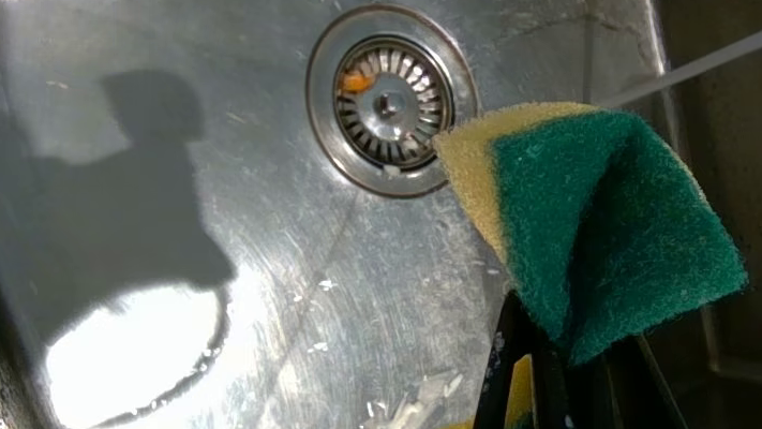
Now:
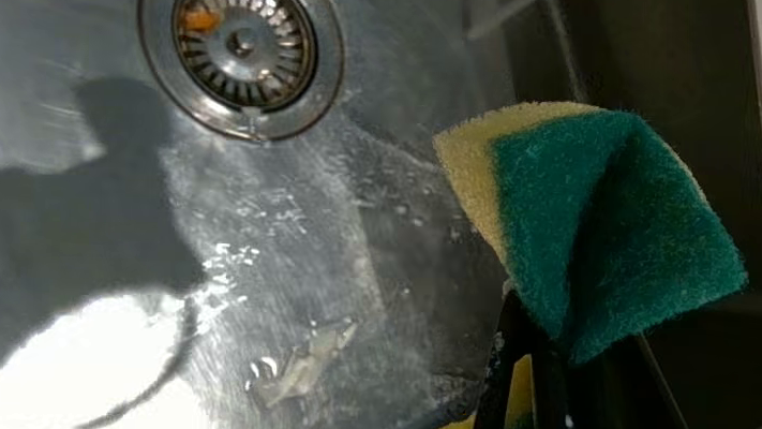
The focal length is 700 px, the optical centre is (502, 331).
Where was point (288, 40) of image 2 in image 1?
[429, 106]
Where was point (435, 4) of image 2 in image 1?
[560, 82]
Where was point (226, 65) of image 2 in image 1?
[372, 125]
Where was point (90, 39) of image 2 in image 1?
[264, 95]
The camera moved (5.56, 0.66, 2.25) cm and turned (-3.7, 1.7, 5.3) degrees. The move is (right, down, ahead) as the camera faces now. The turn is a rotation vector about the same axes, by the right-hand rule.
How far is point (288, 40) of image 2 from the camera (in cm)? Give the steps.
In image 1: (429, 106)
Lens distortion: small
Corrected for the turn = (429, 106) rotated by (3.7, -1.7, -5.3) degrees = (383, 63)
Disparity in x = 383 - 288 = 95 px
Pixels from centre = 383 - 502 = -119 px
Depth = (focal length * move right - pixels from centre * move ahead) / disparity = (700 * 5.56 - (-119) * 2.25) / 95 = (3892 - (-267.75)) / 95 = 4159.75 / 95 = 43.8 cm
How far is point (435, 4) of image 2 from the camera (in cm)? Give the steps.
In image 1: (560, 82)
Lens distortion: small
Corrected for the turn = (560, 82) rotated by (3.7, -1.7, -5.3) degrees = (514, 27)
Disparity in x = 514 - 435 = 79 px
Pixels from centre = 514 - 502 = 12 px
Depth = (focal length * move right - pixels from centre * move ahead) / disparity = (700 * 5.56 - 12 * 2.25) / 79 = (3892 - 27) / 79 = 3865 / 79 = 48.9 cm
